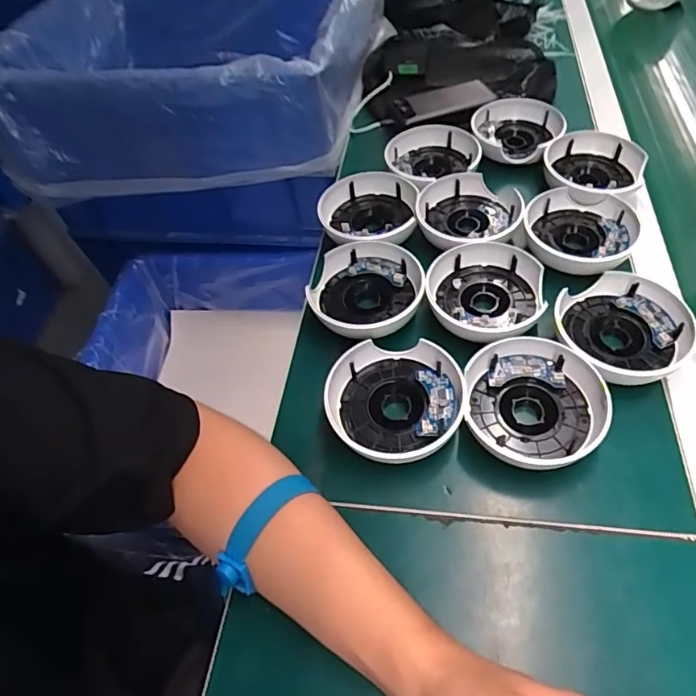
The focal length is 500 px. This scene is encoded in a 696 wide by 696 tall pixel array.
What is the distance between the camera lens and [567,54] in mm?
827

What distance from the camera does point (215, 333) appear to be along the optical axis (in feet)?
3.135

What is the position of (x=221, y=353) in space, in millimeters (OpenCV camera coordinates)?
(-238, 9, 970)

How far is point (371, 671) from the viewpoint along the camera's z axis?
0.969ft

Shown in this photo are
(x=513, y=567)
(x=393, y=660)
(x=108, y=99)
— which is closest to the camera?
(x=393, y=660)

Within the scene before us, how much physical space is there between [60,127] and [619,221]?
2.354 ft

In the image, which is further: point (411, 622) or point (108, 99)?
point (108, 99)

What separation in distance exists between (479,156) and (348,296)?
25.8 centimetres

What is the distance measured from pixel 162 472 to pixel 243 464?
0.059 meters

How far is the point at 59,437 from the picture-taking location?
303 millimetres

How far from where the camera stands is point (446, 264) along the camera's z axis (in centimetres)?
52.0

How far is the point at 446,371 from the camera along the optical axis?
444mm

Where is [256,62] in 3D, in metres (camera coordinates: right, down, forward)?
(-0.108, -0.340, 0.596)

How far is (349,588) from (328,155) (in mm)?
548

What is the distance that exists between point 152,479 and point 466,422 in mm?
238

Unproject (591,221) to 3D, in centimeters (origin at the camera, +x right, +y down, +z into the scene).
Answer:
(27.8, -14.4, 55.5)

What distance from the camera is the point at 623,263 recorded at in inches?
19.60

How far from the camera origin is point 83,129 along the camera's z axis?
686mm

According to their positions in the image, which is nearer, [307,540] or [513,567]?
[307,540]

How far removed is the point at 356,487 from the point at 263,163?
46.7 centimetres

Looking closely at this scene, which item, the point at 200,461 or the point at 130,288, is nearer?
the point at 200,461

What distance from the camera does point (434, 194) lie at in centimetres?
59.0

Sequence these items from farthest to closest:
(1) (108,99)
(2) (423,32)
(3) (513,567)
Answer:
(2) (423,32) > (1) (108,99) > (3) (513,567)
